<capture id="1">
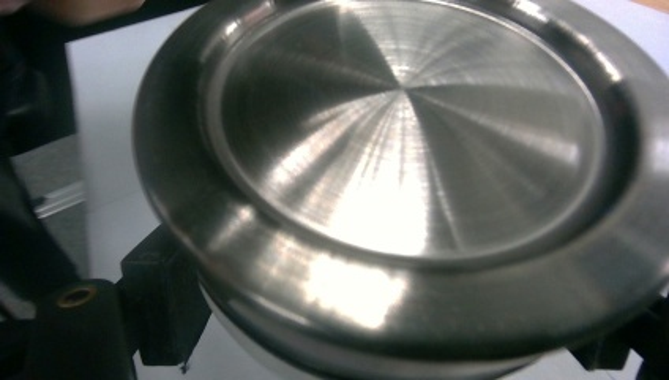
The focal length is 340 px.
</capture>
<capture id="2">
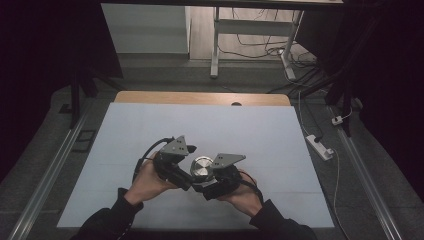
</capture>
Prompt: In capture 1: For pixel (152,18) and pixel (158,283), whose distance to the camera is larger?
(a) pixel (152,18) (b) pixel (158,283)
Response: a

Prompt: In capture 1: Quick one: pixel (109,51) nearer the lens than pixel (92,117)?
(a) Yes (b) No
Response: b

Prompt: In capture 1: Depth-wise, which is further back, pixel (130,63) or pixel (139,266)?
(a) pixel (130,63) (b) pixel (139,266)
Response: a

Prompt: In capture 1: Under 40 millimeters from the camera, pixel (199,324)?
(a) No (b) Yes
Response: a

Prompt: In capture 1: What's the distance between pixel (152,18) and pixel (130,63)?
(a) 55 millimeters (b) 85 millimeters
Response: b

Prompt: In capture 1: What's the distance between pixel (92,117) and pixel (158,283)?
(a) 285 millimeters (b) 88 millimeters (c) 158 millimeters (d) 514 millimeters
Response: a

